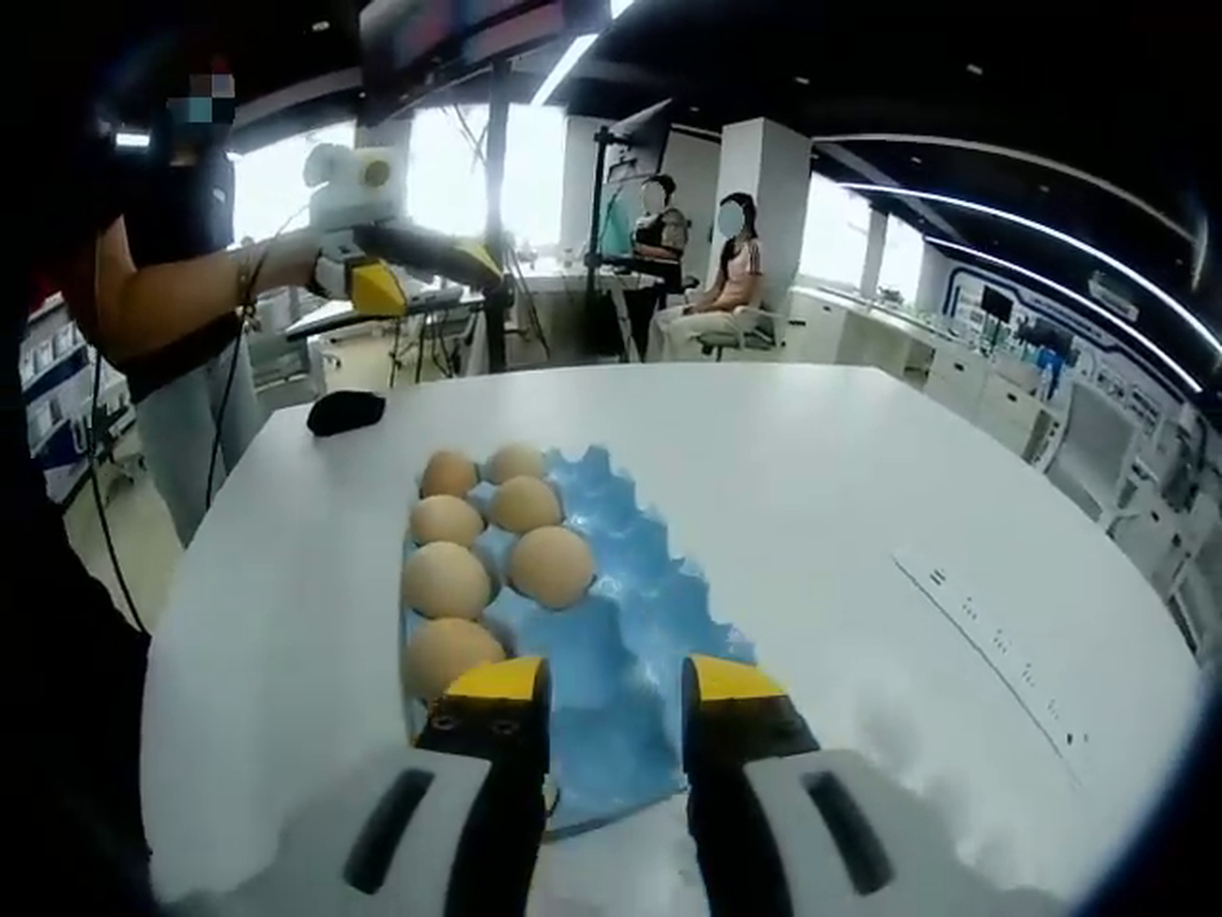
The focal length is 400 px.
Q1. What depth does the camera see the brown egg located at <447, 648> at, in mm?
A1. Looks like 128 mm.

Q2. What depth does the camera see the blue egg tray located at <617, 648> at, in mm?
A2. Looks like 161 mm.

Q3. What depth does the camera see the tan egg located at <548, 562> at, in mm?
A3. Looks like 174 mm.

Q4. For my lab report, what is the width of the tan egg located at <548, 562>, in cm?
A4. Probably around 3.8 cm.

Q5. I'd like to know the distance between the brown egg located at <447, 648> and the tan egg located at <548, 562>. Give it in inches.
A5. About 2.4 in.

